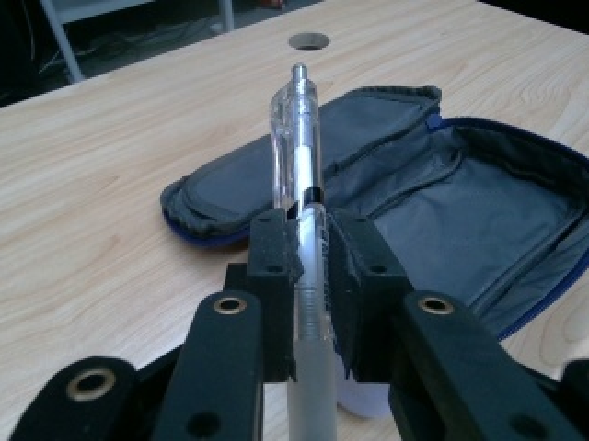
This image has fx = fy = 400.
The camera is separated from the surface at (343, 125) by 0.31 m.
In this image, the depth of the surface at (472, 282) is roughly 0.23 m.
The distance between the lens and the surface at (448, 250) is 0.25 m.
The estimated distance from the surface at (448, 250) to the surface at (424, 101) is 0.12 m.
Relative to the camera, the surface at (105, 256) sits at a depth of 0.26 m.
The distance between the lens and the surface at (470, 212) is 0.28 m.
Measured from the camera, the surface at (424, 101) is 0.31 m away.
